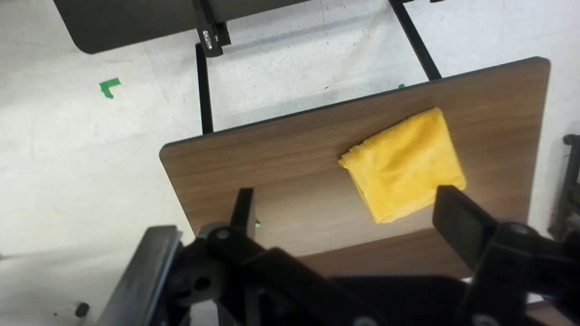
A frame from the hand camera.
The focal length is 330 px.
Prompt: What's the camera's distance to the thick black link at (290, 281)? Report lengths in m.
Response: 0.085 m

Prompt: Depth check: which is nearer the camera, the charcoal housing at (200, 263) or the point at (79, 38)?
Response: the charcoal housing at (200, 263)

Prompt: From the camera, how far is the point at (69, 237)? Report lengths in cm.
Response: 145.1 cm

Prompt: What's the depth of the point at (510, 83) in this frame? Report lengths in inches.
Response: 20.3 in

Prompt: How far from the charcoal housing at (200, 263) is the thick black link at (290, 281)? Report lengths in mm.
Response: 36 mm

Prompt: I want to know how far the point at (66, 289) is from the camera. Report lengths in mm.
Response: 1595 mm

